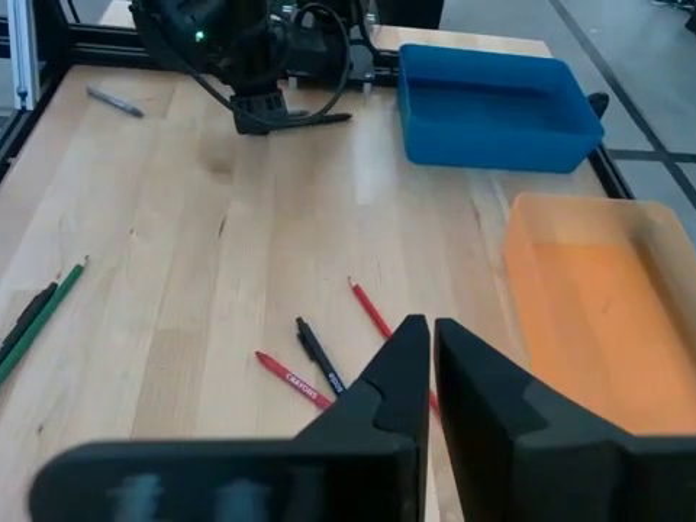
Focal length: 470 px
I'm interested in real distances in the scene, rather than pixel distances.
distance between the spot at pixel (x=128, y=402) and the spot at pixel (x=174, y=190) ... 240 mm
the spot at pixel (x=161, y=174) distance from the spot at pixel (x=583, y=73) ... 2684 mm
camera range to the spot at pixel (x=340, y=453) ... 35 mm
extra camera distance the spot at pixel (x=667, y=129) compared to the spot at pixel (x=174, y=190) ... 1724 mm
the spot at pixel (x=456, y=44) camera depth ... 799 mm
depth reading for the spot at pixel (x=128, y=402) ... 395 mm
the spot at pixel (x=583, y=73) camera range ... 2528 mm
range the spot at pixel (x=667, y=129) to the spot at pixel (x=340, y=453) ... 2858 mm
